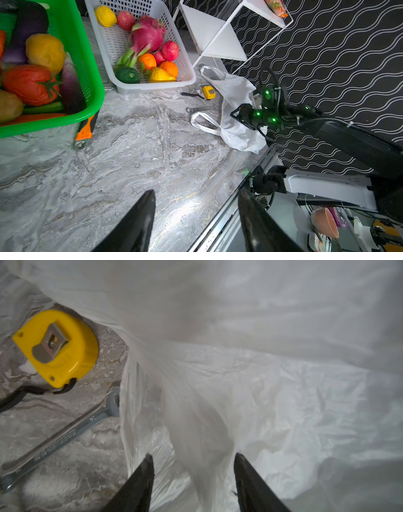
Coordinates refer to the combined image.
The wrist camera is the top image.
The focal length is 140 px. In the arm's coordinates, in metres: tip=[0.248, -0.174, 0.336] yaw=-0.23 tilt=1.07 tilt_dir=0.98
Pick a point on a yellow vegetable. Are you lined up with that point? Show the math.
Yellow vegetable: pixel (44, 51)
Going straight down, the gripper lands at: (122, 201)
Error right in the image: about -0.219 m
Error up in the image: about 0.260 m
Image right, in the arm's axes = (cos(yaw), sin(yaw)) = (cos(-0.23), sin(-0.23)) = (0.974, -0.228)
Image up, in the arm's axes = (-sin(yaw), cos(yaw)) = (0.228, 0.974)
Move = error right * image right + error up * image up = -0.219 * (0.974, -0.228) + 0.260 * (0.228, 0.974) = (-0.154, 0.303) m
New position = tip + move = (0.248, -0.174) + (-0.154, 0.303) = (0.094, 0.129) m
Distance to move = sqrt((-0.154)^2 + 0.303^2) = 0.340 m
Lined up (within 0.02 m)? 0.340 >= 0.02, so no
